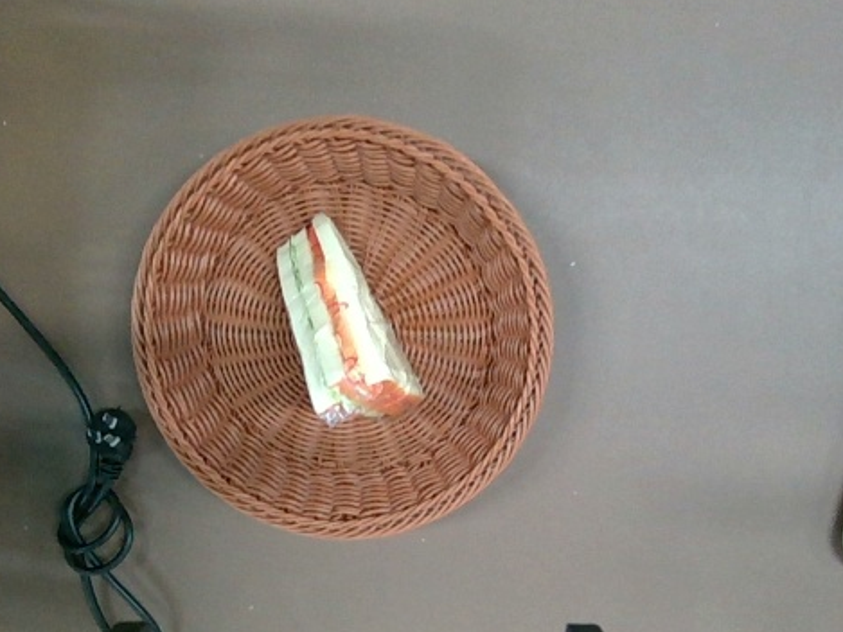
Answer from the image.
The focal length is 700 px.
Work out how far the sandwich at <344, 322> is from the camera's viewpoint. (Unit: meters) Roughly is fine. Roughly 0.43 m
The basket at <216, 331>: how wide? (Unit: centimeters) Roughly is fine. Roughly 29 cm
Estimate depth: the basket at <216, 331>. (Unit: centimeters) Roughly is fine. Roughly 53 cm
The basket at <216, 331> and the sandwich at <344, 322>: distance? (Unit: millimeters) Roughly 143 mm
